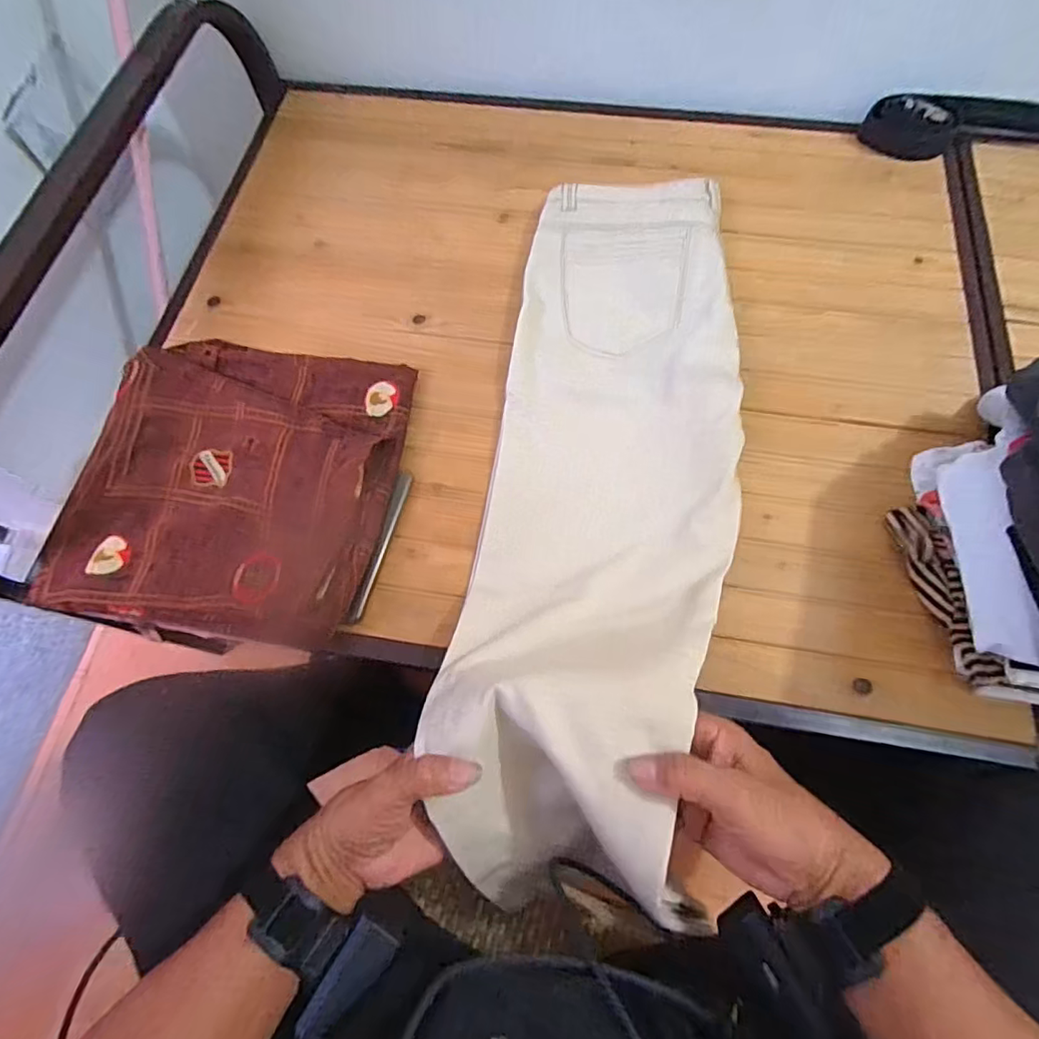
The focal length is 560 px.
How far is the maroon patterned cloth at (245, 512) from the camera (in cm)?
56.8
